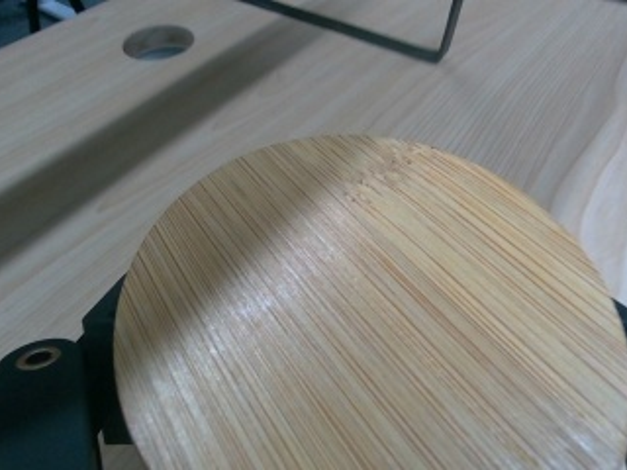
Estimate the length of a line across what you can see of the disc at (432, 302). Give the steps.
Actual span ≈ 8.1 cm
Opposite edges: (120, 302), (612, 302)
Apparent span = 612 − 120 = 492 px
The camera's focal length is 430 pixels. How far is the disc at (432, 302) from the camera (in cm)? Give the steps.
Depth = focal length × actual span ÷ apparent span = 430 × 8.1 ÷ 492 = 7.1 cm
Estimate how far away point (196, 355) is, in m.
0.066
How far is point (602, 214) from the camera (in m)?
0.217
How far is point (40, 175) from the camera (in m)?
0.237
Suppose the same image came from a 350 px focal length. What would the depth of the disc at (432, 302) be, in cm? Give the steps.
Depth = focal length × actual span ÷ apparent span = 350 × 8.1 ÷ 492 = 5.8 cm
